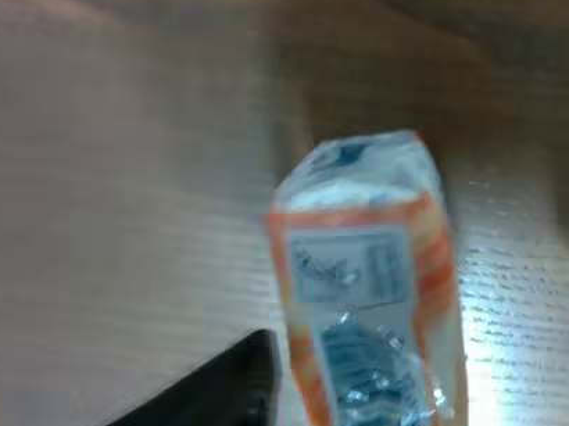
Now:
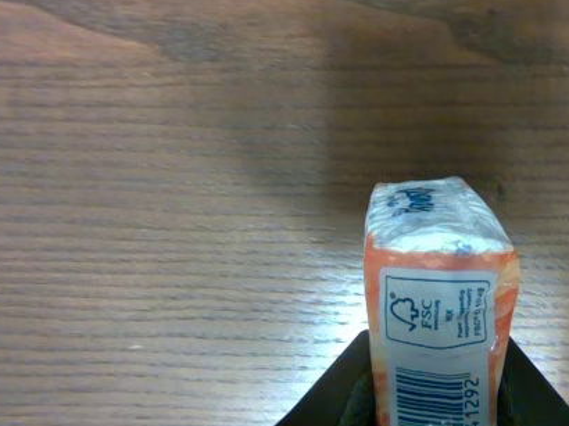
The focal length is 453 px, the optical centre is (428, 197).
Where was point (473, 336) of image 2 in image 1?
moved
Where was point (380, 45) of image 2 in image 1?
out of view
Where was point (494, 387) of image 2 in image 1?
on the gripper
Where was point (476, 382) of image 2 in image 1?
moved
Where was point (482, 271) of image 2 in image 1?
moved
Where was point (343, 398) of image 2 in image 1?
on the gripper
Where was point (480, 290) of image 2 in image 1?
moved
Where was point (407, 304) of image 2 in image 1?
moved
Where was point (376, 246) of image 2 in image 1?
moved
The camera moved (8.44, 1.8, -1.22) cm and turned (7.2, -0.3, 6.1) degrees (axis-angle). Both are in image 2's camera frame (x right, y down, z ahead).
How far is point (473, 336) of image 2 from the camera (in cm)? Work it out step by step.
In image 1: it moved, so can't triangulate
Estimated depth ≈ 7.1 cm
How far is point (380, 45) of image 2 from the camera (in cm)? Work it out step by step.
In image 1: out of view, so can't triangulate
Estimated depth ≈ 12.1 cm
